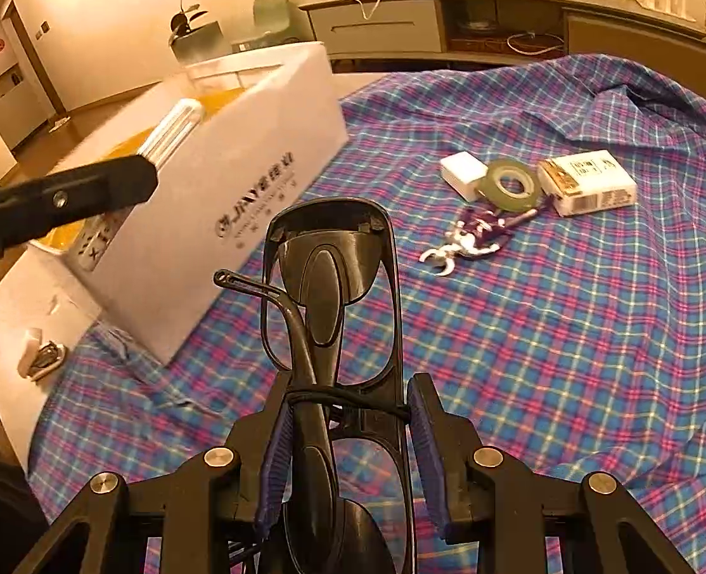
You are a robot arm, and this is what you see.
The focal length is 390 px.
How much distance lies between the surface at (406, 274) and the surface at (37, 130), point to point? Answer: Best guess: 575.3 centimeters.
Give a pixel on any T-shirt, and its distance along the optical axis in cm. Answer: I don't see the T-shirt anywhere in the frame.
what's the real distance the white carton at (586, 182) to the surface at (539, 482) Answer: 26.4 centimeters
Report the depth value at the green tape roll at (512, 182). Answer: Roughly 28.6 centimeters from the viewpoint.
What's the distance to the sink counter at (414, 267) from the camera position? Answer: I don't see a sink counter.
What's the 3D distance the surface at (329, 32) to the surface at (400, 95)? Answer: My estimate is 139.3 centimeters.
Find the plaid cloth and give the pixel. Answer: (637, 329)
